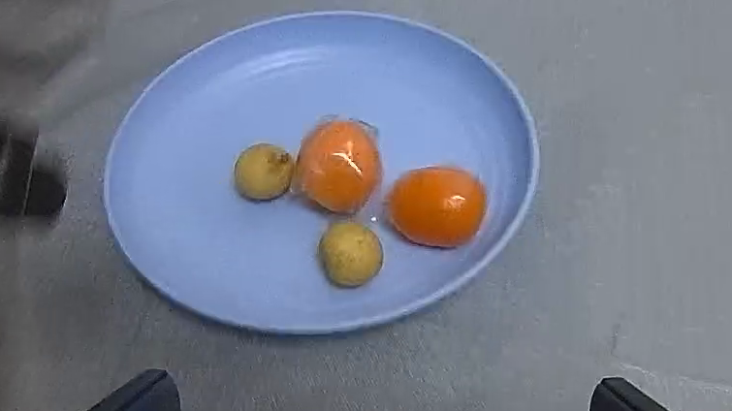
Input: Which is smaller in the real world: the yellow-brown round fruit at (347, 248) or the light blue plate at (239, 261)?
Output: The yellow-brown round fruit
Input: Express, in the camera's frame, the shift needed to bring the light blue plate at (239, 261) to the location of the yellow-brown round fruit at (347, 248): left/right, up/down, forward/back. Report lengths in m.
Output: Right by 0.048 metres, up by 0.007 metres, back by 0.020 metres
